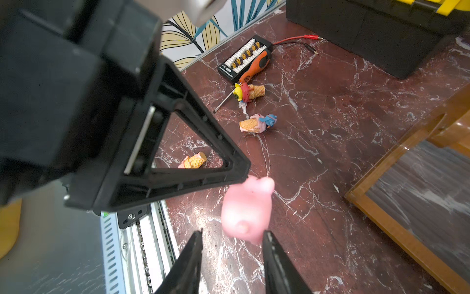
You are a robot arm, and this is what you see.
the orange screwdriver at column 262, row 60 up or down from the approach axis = up
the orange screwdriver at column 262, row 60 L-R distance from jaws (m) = right: 0.07
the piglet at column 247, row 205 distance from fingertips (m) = 0.02
